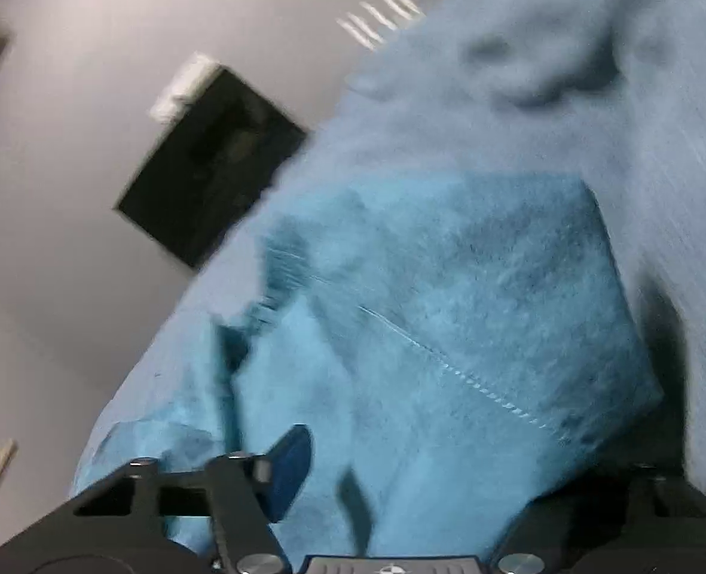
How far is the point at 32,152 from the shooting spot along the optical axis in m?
1.737

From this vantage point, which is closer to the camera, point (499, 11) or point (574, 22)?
point (574, 22)

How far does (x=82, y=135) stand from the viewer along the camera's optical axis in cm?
174.4

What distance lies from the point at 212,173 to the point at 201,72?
0.479 meters

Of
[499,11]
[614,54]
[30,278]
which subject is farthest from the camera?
[30,278]

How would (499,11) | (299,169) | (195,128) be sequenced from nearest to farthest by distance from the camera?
(499,11)
(299,169)
(195,128)

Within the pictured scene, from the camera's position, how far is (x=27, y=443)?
1.672 metres

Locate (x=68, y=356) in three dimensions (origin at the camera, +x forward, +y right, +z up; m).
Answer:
(2.179, -1.674, -0.361)

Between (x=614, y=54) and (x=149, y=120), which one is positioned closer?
(x=614, y=54)

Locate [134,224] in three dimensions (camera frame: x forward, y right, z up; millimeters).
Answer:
(1752, -953, 283)

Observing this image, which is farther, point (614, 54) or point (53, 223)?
point (53, 223)

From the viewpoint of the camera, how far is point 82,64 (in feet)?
5.285

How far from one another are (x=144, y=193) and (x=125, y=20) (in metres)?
0.854

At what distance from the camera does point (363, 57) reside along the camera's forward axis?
1.694 metres

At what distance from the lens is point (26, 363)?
6.445 ft

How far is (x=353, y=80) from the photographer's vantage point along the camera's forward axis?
0.919 meters

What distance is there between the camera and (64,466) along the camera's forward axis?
175.5cm

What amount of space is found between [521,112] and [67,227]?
2265 millimetres

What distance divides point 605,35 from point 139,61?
202.0 cm

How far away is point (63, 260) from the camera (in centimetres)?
197.0

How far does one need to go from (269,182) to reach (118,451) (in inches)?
61.53

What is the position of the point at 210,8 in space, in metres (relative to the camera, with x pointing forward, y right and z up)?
(1.576, -0.640, 1.212)

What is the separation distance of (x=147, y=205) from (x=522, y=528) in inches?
76.22
